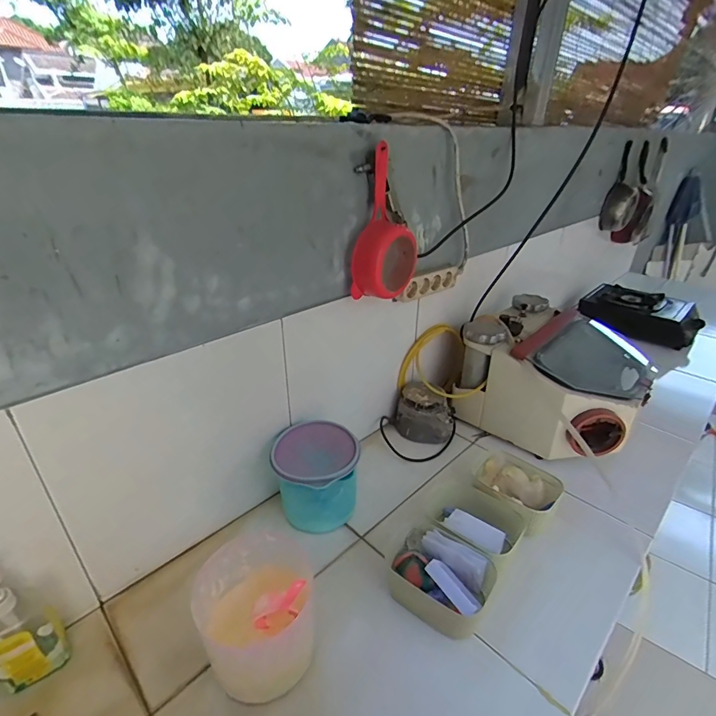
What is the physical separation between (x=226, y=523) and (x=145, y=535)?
141mm

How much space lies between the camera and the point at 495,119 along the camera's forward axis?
1096 millimetres

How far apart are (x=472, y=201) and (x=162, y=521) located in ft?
3.043

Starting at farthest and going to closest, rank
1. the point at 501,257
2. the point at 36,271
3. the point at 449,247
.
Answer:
the point at 501,257, the point at 449,247, the point at 36,271

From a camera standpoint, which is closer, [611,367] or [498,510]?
[498,510]

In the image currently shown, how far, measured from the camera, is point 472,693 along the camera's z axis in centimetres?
58.5

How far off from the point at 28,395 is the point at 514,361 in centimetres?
86.4

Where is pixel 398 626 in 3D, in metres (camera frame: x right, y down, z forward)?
(0.062, 0.408, 0.631)

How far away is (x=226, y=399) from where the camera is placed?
2.731ft

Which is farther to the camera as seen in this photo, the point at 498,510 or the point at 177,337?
the point at 498,510

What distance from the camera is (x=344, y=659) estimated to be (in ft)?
1.954

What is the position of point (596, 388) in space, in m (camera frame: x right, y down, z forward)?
(0.514, 0.066, 0.898)

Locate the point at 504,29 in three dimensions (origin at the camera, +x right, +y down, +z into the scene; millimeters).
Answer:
(377, -842, 1068)

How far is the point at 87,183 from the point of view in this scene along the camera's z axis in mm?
480

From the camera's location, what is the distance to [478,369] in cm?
100.7

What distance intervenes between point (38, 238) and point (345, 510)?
24.92 inches

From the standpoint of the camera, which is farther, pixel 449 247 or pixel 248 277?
pixel 449 247

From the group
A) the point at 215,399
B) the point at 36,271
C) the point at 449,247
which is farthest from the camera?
the point at 449,247

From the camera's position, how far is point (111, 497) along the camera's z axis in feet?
2.344

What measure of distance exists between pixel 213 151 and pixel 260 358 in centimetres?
39.2

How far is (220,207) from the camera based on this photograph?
0.593m

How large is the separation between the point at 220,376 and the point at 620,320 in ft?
4.494

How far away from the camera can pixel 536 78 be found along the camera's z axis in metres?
1.055
